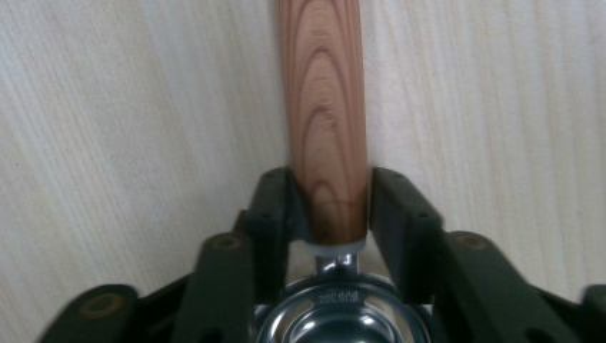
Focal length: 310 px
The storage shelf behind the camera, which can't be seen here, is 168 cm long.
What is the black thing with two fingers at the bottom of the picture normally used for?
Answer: It is a gripper used for grasping and holding objects.
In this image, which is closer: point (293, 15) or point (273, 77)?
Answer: Point (293, 15)
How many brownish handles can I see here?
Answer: Just one.
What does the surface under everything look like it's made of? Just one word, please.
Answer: Wood.
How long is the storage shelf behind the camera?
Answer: The storage shelf is 168 cm long.
